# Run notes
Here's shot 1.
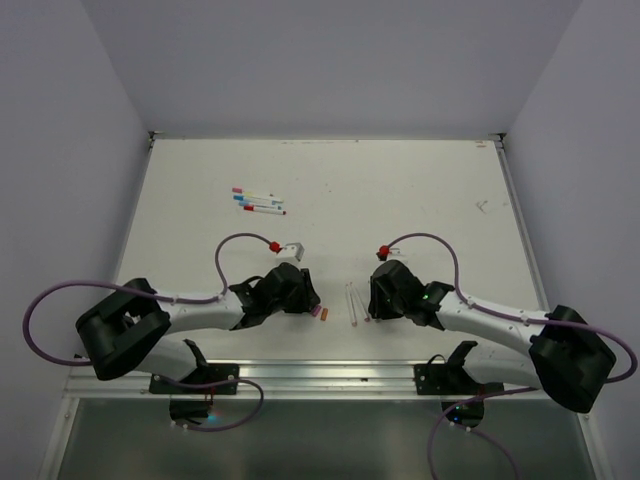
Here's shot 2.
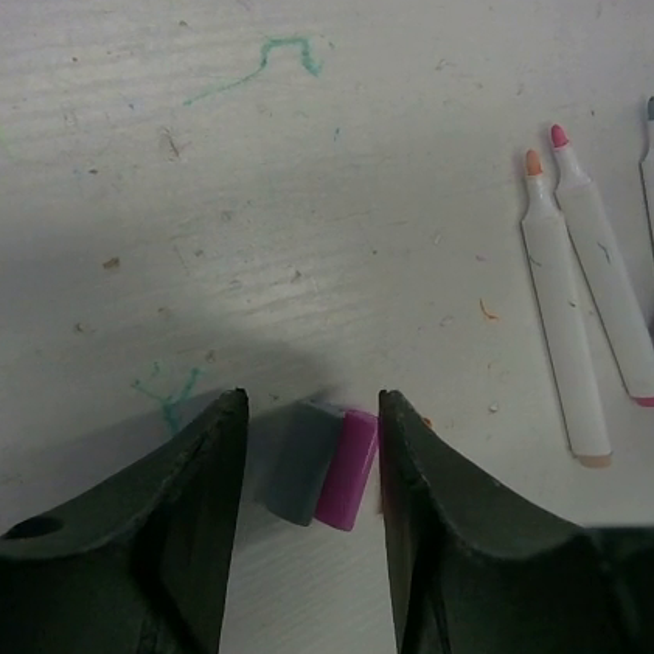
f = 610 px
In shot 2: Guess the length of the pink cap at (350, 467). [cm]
3.1
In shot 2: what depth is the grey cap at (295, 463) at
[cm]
16.1
